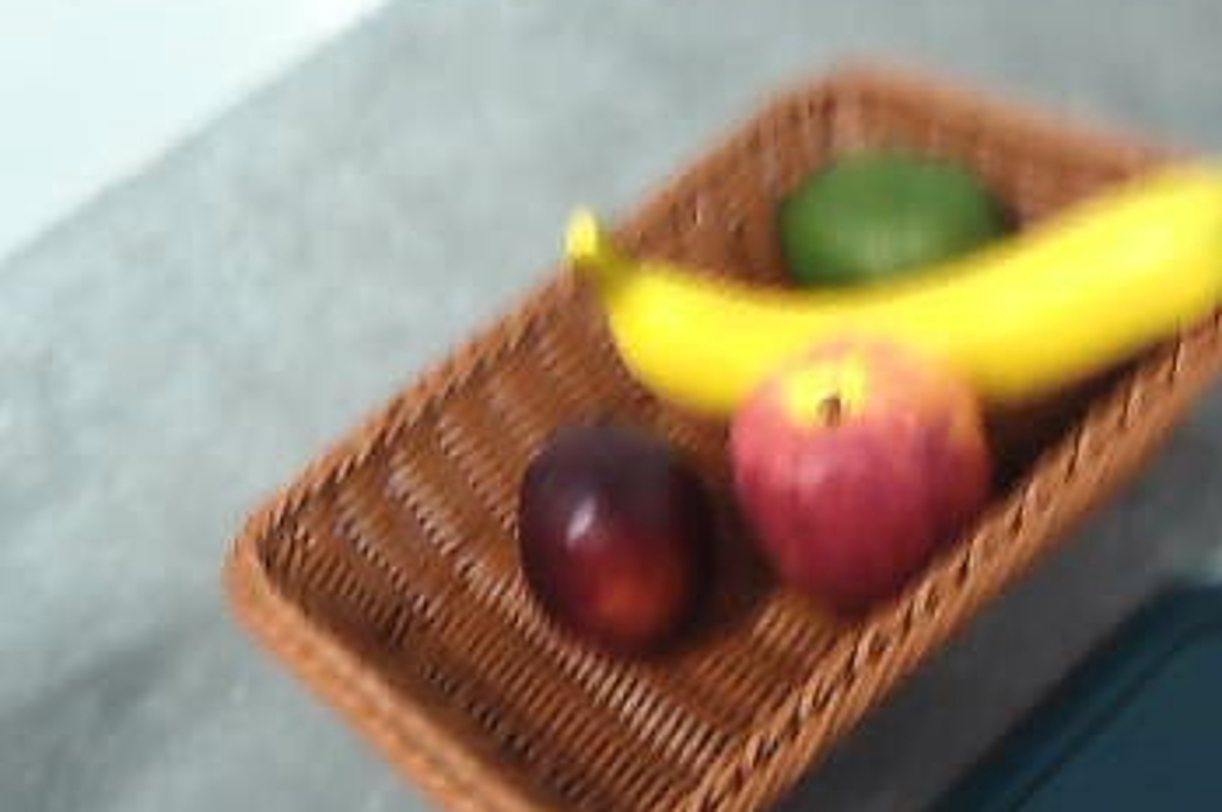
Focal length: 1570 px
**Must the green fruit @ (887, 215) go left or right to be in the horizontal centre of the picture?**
left

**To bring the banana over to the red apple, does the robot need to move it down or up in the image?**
down

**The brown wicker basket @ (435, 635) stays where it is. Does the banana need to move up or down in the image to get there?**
down

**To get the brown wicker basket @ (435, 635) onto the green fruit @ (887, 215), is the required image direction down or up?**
up

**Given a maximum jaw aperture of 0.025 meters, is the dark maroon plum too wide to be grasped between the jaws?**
yes

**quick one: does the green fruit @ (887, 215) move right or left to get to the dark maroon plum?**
left

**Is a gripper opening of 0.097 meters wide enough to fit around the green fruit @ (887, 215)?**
yes

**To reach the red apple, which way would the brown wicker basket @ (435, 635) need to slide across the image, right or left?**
right

